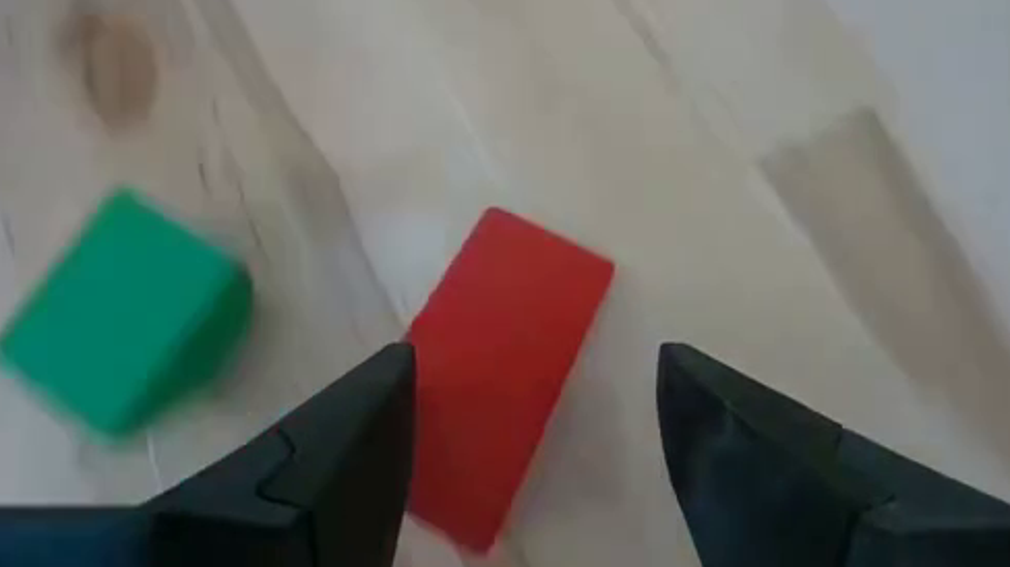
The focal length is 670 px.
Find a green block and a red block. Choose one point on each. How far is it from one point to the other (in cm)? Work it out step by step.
Green block: at (123, 313), depth ≈ 11.6 cm
Red block: at (510, 369), depth ≈ 12.8 cm
Gap across the image ≈ 6.9 cm
Depth gap = 12.8 − 11.6 = 1.2 cm
Total distance = √(gap across the image² + depth gap²) = √(6.9² + 1.2²) = 7.0 cm
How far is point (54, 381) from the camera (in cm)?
11.2
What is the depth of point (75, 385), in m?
0.112
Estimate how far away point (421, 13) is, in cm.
15.6
